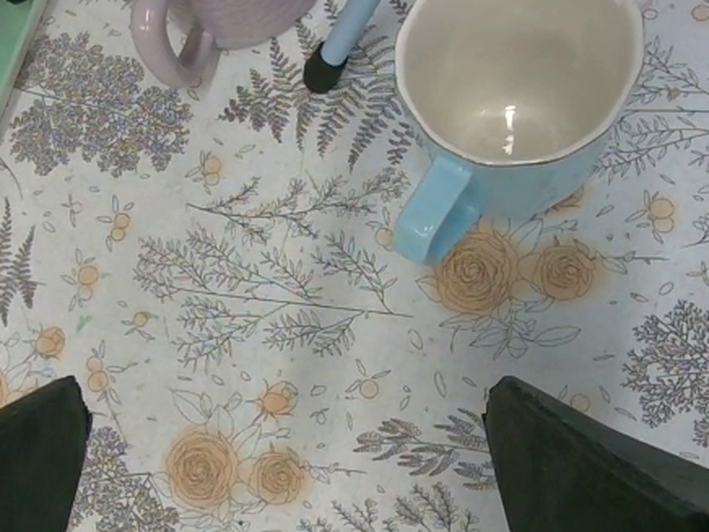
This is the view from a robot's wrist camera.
Input: Quick one: depth of the point at <475, 417> in centimetres? Number only.
Output: 33.8
Input: Report the depth value at the point at <145, 82>. [centimetres] Number only.
Output: 40.6
Input: Does the point at <589, 531> appear deeper in the image than the point at <400, 277>?
Output: No
Input: From this vantage point, how far off is the point at <622, 158> in centimetres? Number only.
Output: 35.0
Input: Work out how far the point at <638, 423> is from the camera's viewpoint. [centimetres] Number only.
Output: 32.5
Input: Distance from camera to the point at <415, 440>: does it exceed 57 centimetres?
Output: No
Input: Measure the straight-line distance from the point at <400, 277> to the point at <475, 417>. [centimetres] Number only.
Output: 7.7
